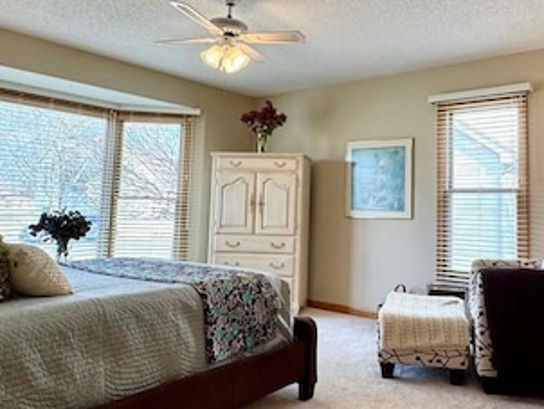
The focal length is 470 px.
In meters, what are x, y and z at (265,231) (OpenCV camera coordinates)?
(-0.01, 0.26, 5.03)

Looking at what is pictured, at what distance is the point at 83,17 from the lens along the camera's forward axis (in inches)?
146

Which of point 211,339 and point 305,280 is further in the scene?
point 305,280

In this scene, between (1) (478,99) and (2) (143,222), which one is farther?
(2) (143,222)

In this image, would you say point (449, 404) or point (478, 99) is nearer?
point (449, 404)

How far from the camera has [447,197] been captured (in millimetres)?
4235

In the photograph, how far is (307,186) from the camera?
519cm

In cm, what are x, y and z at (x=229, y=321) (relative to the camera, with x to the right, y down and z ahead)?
(-18, 58, 253)

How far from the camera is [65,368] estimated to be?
6.50ft

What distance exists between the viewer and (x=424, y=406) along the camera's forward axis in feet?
8.68

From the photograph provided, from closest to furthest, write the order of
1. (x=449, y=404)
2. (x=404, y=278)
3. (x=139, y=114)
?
(x=449, y=404), (x=404, y=278), (x=139, y=114)

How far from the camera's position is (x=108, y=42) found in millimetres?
4252

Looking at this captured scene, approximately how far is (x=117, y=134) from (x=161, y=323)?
3.54 m

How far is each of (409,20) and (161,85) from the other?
2.82 meters

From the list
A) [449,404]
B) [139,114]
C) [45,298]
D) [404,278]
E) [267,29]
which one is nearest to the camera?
[45,298]

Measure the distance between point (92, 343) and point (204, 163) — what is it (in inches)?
142

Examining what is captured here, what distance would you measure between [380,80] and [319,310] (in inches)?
101

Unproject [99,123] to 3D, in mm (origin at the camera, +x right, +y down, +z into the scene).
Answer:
(-1716, -875, 5309)

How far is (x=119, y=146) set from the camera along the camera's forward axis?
17.8 feet

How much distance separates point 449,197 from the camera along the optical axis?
4.22 m

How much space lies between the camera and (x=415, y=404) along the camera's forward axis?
2675 millimetres

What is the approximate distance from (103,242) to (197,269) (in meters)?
2.70

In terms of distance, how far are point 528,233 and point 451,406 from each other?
5.93 feet
